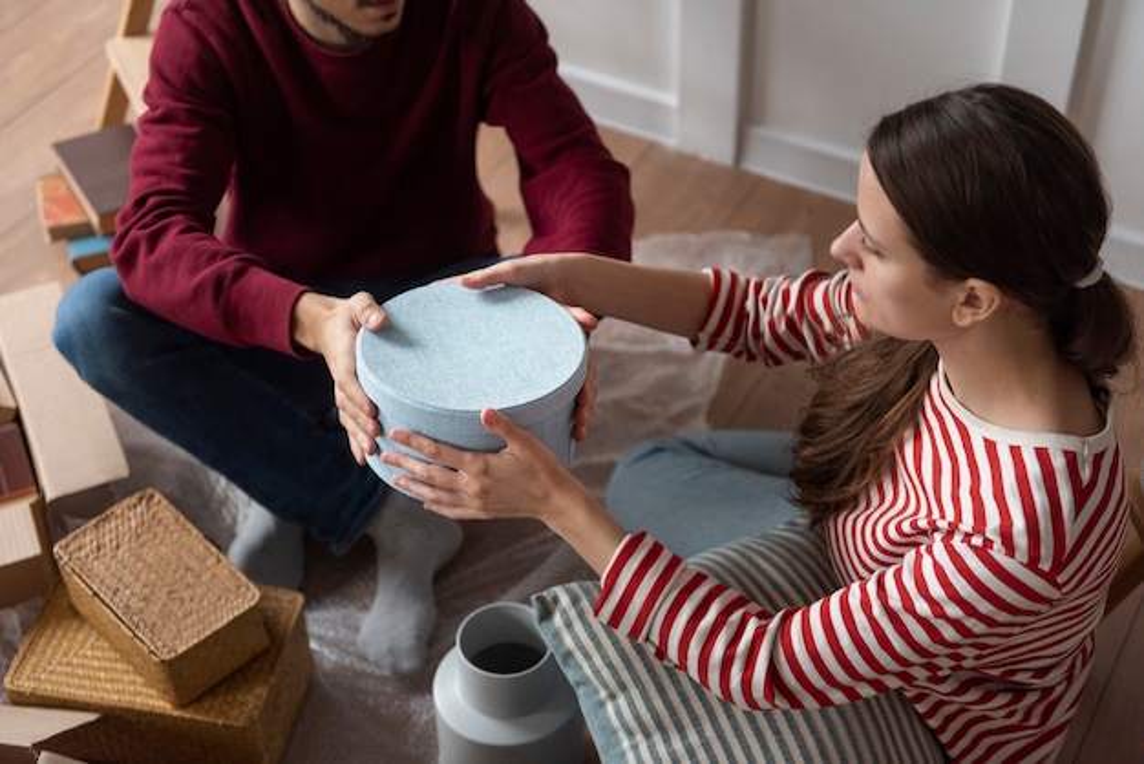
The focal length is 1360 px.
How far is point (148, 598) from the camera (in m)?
1.51
